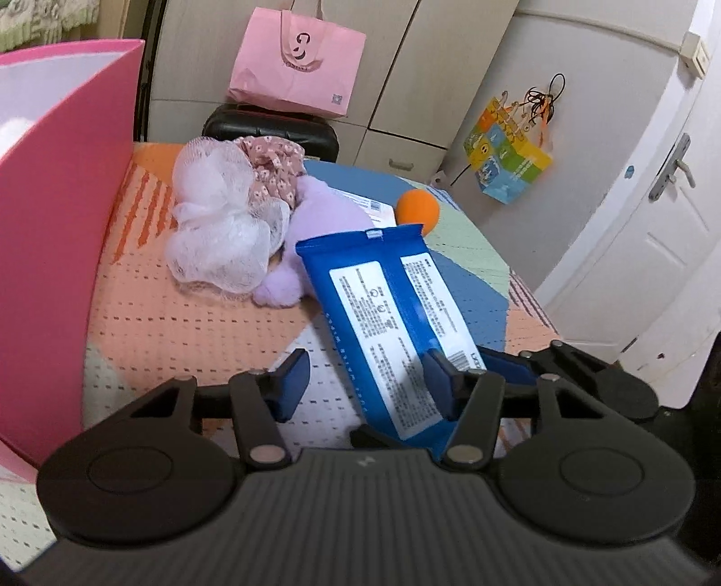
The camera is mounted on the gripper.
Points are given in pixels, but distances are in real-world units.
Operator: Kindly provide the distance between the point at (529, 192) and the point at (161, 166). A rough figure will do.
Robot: 871 mm
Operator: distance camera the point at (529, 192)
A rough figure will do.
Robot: 826 mm
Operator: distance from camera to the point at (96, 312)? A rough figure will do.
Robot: 134 mm
